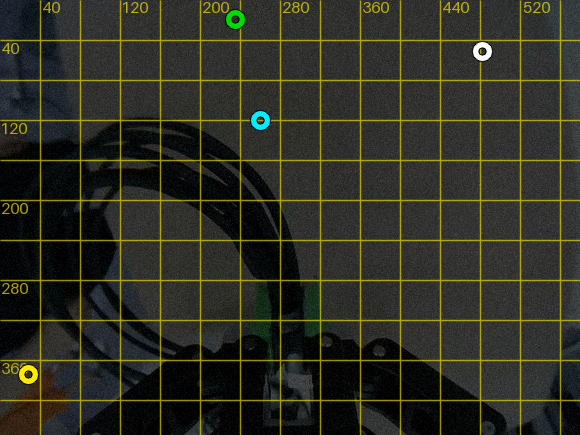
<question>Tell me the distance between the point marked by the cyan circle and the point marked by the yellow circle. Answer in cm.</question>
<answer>57.3</answer>
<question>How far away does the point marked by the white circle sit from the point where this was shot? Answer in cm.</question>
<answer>26.9</answer>
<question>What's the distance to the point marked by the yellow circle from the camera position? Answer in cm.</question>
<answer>39.8</answer>
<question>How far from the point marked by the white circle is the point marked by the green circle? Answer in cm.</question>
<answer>26.2</answer>
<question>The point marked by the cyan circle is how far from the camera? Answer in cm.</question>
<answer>32.3</answer>
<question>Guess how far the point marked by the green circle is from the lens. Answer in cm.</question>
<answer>29.2</answer>
